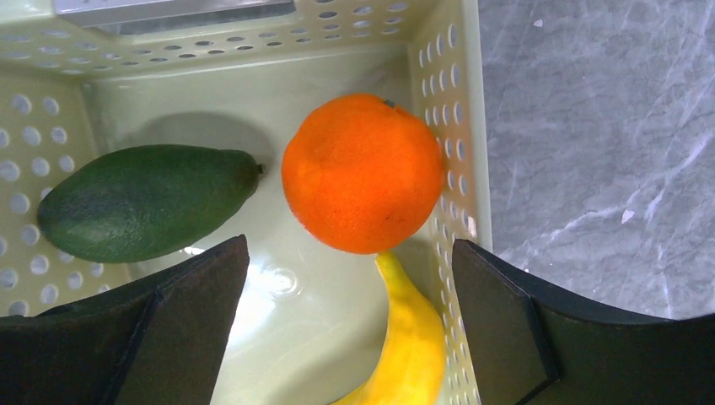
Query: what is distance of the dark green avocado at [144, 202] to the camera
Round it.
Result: 6 inches
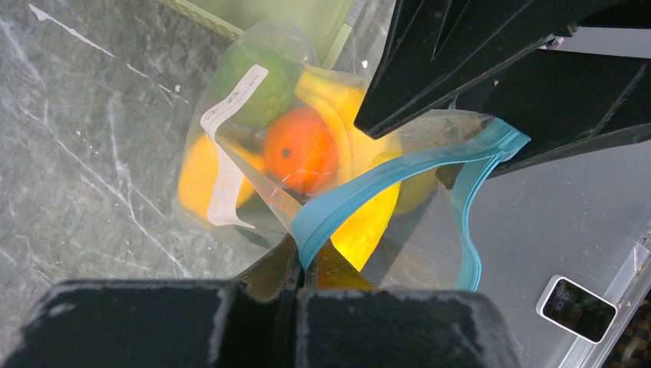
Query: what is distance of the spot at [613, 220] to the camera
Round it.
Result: 22 inches
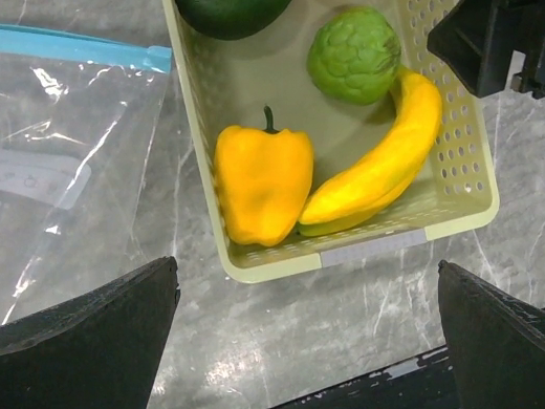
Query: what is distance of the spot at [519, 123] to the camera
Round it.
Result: 16 inches
